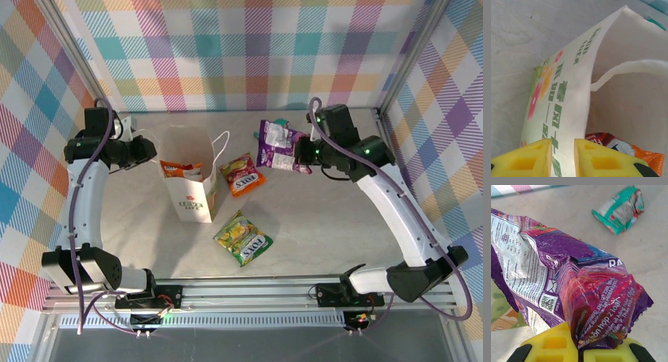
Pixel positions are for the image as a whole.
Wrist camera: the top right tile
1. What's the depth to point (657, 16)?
The camera is separated from point (657, 16) by 619 mm.
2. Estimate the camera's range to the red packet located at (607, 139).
The red packet located at (607, 139) sits 212 mm from the camera.
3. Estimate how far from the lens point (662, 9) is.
Looking through the camera, point (662, 9) is about 644 mm away.
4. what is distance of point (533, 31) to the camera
The estimated depth of point (533, 31) from the camera is 355 mm.
